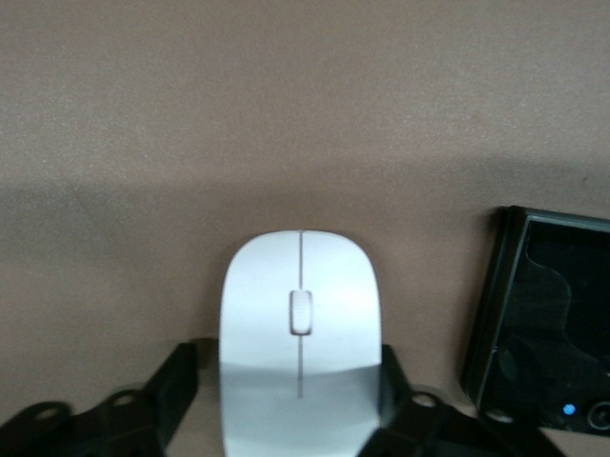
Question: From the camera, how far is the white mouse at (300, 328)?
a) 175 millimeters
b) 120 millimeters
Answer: b

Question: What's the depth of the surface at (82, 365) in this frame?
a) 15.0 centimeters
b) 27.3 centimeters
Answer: a

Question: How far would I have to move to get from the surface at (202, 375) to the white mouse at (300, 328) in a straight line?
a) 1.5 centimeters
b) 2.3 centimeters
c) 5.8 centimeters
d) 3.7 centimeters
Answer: c

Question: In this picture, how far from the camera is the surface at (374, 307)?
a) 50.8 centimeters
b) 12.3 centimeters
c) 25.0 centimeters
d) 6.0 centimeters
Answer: b

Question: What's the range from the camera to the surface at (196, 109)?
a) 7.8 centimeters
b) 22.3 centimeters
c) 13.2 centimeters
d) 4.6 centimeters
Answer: c

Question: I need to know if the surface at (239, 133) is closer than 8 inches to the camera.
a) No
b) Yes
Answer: b

